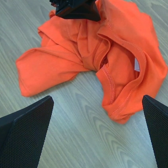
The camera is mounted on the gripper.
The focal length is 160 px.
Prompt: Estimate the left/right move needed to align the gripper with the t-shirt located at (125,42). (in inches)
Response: 1.9 inches right

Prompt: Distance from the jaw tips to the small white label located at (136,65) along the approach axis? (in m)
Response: About 0.128 metres

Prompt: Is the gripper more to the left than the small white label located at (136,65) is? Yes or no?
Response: Yes

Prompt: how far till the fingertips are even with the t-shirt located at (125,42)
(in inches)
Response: About 6.1 inches

